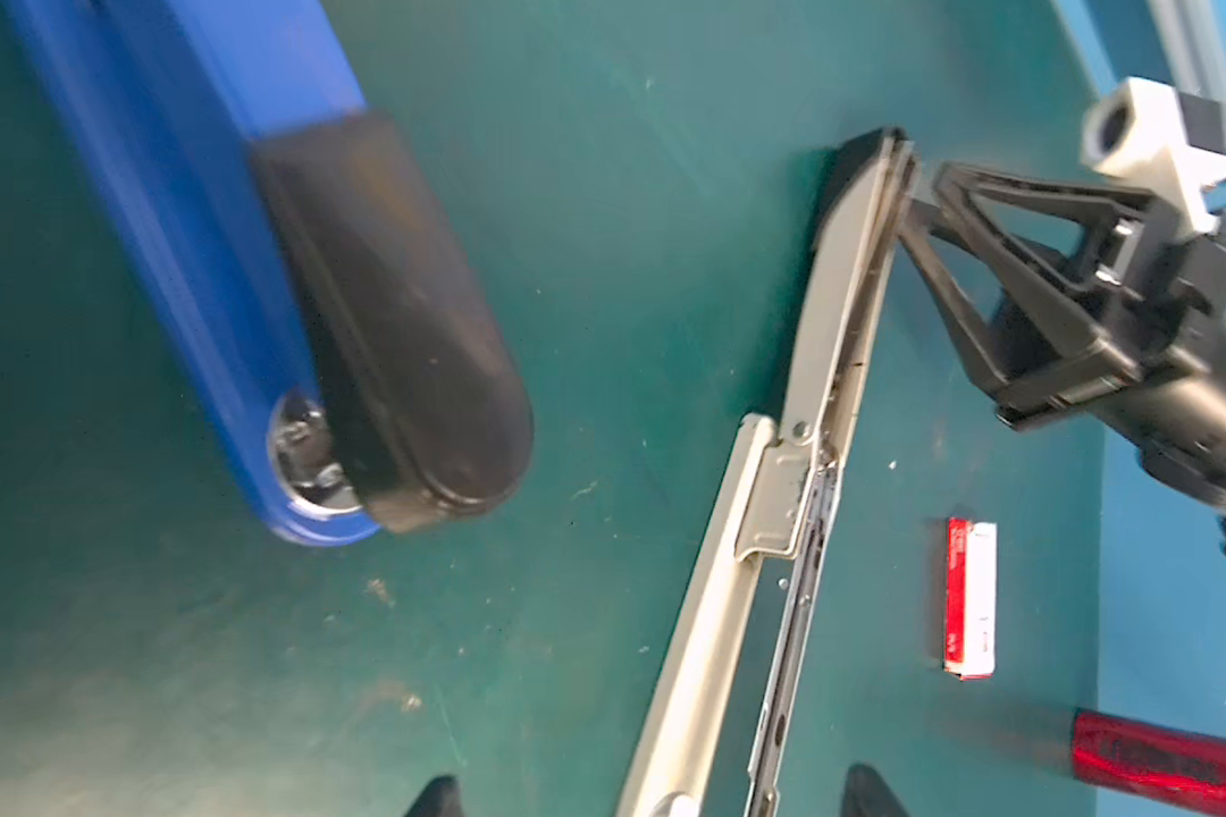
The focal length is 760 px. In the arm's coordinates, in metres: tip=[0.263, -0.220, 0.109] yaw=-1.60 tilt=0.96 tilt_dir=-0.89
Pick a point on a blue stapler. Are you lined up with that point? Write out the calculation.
Blue stapler: pixel (143, 64)
Going straight down, the gripper lands at: (293, 664)
Offset right in the image ≈ -0.040 m
Offset up in the image ≈ 0.099 m
Image right, in the arm's axes = (cos(yaw), sin(yaw)) = (cos(-1.60), sin(-1.60)) = (-0.029, -1.000)
Image up, in the arm's axes = (-sin(yaw), cos(yaw)) = (1.000, -0.029)
Move = offset right · image right + offset up · image up = -0.040 · (-0.029, -1.000) + 0.099 · (1.000, -0.029) = (0.100, 0.037) m
Target = tip + move = (0.263, -0.220) + (0.100, 0.037) = (0.363, -0.183) m
Distance to move = √(0.100² + 0.037²) = 0.107 m
Lined up (within 0.02 m)? 0.107 ≥ 0.02, so no
